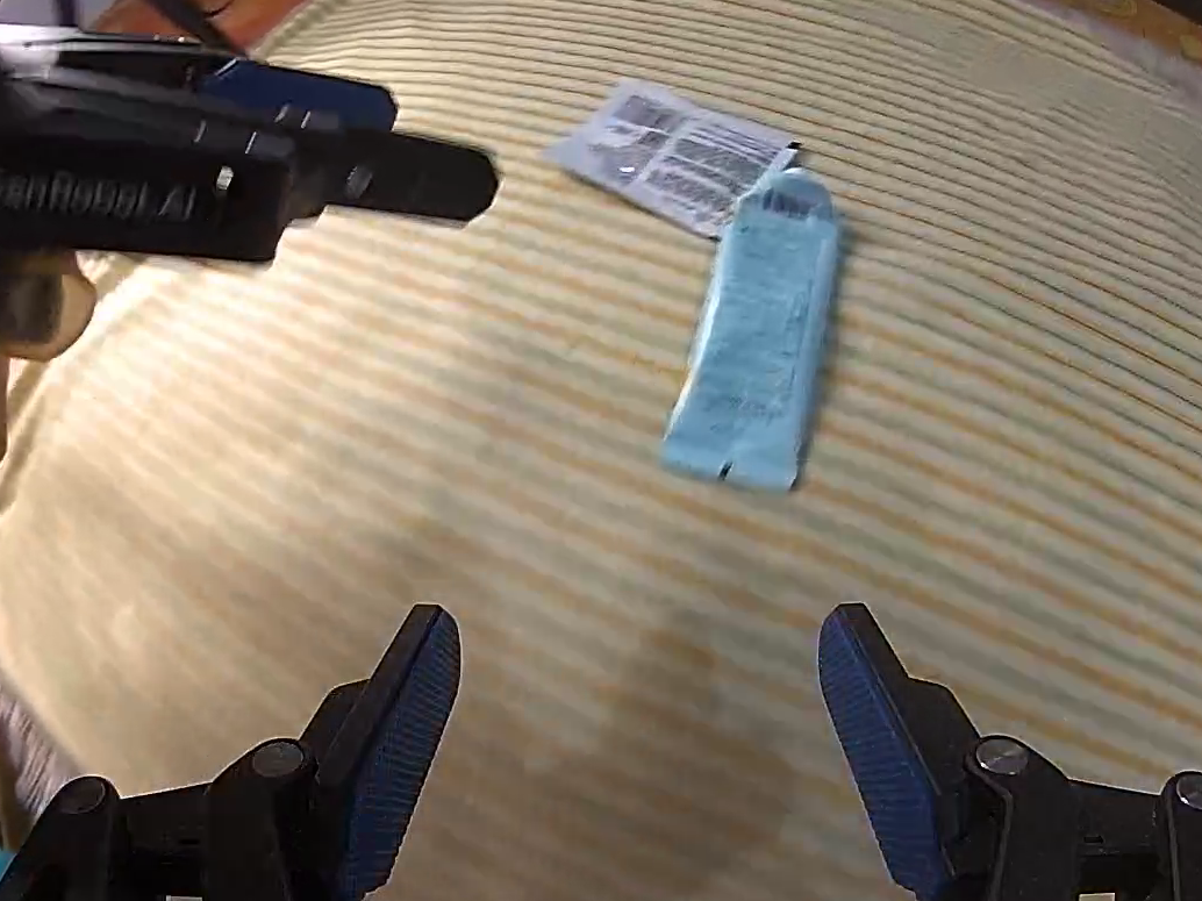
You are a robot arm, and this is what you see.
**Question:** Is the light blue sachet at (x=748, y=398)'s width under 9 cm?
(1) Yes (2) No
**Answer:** 1

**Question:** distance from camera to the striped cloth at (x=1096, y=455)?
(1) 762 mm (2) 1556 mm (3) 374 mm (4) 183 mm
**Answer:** 4

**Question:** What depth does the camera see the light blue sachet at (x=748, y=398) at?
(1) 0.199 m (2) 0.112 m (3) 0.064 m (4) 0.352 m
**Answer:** 1

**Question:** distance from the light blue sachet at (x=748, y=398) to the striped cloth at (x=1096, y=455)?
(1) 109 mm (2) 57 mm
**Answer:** 1

